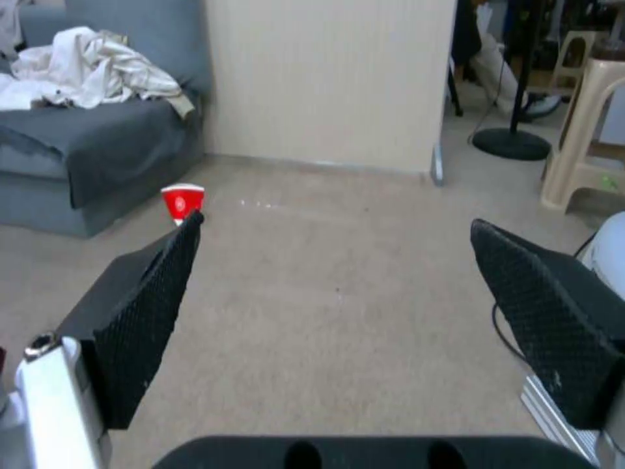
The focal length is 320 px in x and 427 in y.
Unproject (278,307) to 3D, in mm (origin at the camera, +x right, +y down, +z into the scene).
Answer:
(-89, 135, 816)

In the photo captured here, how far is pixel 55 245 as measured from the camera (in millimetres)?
1053

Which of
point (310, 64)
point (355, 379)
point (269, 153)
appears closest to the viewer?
point (355, 379)

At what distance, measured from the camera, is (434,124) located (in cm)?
141.5

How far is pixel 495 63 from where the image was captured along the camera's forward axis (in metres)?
2.030

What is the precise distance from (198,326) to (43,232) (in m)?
0.784

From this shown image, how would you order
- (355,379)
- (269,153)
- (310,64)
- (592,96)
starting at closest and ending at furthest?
(355,379), (592,96), (310,64), (269,153)

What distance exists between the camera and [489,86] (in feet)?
7.107

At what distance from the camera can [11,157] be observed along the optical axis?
39.39 inches

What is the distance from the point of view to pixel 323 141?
1.549m

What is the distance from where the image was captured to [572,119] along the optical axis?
3.693 feet

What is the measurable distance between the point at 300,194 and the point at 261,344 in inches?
26.61

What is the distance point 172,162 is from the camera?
55.60 inches

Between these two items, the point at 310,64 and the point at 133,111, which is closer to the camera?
the point at 133,111

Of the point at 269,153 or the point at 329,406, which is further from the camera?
the point at 269,153

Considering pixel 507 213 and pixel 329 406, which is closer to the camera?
pixel 329 406

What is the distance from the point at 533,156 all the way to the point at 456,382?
4.629 feet

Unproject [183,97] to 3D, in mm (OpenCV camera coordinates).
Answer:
(-570, -462, 1384)

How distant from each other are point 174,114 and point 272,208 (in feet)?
1.800

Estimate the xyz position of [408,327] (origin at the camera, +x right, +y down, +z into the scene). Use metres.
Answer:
(0.224, 0.159, 0.751)

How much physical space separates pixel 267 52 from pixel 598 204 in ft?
4.820

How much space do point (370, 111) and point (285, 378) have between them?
3.551 feet

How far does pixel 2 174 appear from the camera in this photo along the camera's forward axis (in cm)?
105.8
